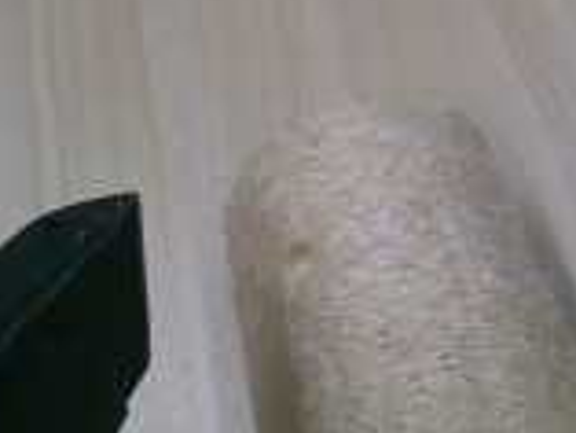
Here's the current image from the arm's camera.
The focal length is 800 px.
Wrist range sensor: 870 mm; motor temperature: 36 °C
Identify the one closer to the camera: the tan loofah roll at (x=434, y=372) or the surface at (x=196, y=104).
The tan loofah roll at (x=434, y=372)
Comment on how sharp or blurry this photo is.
The photo is rather soft and blurry, with little fine detail.
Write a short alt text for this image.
A tan loofah-like roll on a pale wood-grain surface beside a dark gripper finger.
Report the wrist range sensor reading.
The wrist range sensor reads 870 mm.
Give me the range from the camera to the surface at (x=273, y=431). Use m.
0.11 m
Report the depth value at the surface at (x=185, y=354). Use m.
0.16 m
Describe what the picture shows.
A pale tan, fibrous, rounded object that looks like a loofah lies on a light wood-grain surface, with a dark gripper finger at the left edge.
